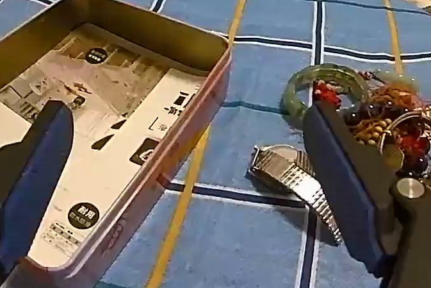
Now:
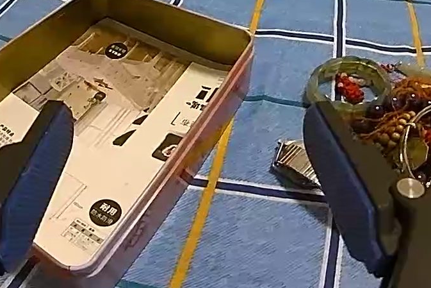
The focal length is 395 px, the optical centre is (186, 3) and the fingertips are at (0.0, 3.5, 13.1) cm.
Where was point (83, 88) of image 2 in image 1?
[63, 93]
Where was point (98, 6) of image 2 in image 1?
[79, 11]
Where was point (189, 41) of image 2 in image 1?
[168, 47]
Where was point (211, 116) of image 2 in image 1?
[187, 121]
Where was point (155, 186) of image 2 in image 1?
[132, 190]
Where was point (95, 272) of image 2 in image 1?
[73, 273]
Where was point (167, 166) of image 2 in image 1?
[143, 170]
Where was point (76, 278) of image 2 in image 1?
[54, 279]
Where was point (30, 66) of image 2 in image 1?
[11, 69]
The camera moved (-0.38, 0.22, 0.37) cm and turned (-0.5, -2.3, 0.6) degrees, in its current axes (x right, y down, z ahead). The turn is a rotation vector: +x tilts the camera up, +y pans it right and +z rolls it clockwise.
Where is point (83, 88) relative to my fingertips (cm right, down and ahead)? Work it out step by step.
Same point in image 1: (63, 93)
Lens distortion: small
Without the rotation = (63, 93) rotated by (0.5, 2.3, -0.6) degrees = (81, 90)
Disparity in x = 81 − 83 = -2 px, too small to triangulate
Depth by eye ≈ 28.7 cm
Right of the camera ≈ -7.8 cm
Down from the camera ≈ 6.4 cm
Offset = (right, down, depth) − fingertips = (-7.8, 6.4, 28.7) − (0.0, 3.5, 13.1) = (-7.8, 2.9, 15.6) cm
Between the fingers? no
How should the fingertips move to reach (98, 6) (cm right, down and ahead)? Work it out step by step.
Same point in image 1: (79, 11)
Lens distortion: small
Without the rotation = (79, 11) rotated by (0.5, 2.3, -0.6) degrees = (96, 9)
Disparity in y = 9 − 6 = 3 px, too small to triangulate
Depth by eye ≈ 33.9 cm
Right of the camera ≈ -7.7 cm
Down from the camera ≈ 0.3 cm
Offset = (right, down, depth) − fingertips = (-7.7, 0.3, 33.9) − (0.0, 3.5, 13.1) = (-7.7, -3.2, 20.8) cm
Between the fingers? no
